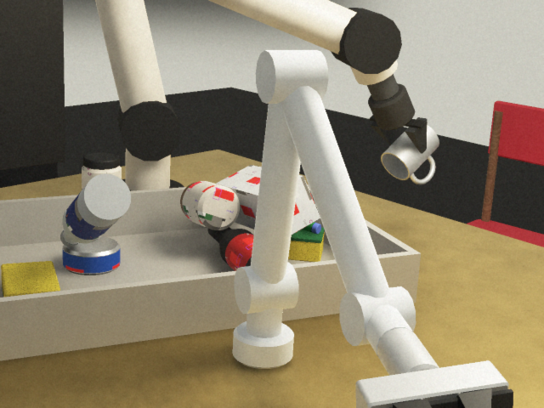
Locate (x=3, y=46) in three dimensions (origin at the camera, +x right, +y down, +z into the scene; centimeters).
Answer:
(-43.5, -25.6, 148.6)

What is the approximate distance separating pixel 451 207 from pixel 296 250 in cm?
337.7

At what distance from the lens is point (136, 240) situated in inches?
58.90

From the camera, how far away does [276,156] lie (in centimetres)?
100.9

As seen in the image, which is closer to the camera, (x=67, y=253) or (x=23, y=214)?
(x=67, y=253)

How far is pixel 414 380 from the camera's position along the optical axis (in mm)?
811

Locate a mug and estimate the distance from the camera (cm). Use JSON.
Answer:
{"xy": [410, 157], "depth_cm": 173.9}

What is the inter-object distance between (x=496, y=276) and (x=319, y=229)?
28.7 centimetres

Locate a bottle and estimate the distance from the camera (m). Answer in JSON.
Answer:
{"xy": [95, 210], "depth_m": 1.141}

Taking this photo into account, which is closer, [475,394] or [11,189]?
[475,394]

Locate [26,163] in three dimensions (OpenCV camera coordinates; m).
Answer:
(-0.419, -0.069, 1.565)

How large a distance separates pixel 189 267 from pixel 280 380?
1.205ft

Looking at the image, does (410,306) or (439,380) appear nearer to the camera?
(439,380)

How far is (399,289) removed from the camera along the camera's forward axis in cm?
97.4

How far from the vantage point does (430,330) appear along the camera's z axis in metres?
1.23

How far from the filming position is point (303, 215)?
1370 mm

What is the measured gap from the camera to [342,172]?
3.180 feet

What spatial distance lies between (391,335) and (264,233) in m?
0.22

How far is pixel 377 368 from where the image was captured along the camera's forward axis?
1113 mm
